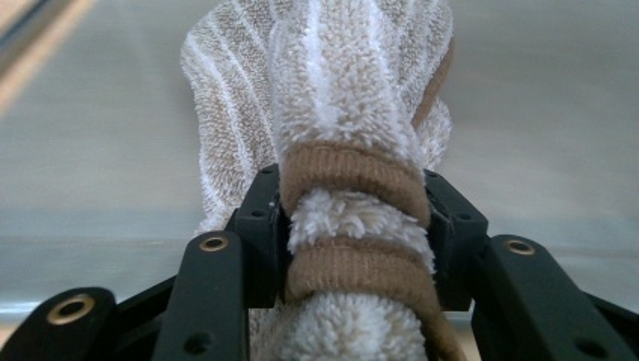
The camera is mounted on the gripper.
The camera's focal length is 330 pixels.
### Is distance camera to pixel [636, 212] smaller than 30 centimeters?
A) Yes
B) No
A

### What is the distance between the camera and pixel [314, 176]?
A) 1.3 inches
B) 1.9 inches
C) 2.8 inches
C

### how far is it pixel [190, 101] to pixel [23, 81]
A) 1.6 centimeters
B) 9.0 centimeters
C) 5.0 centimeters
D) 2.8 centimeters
B

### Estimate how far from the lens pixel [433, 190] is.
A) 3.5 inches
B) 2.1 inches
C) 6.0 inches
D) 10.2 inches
A

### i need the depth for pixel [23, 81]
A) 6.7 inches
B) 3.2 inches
A

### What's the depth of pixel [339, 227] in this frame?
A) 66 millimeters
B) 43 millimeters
A

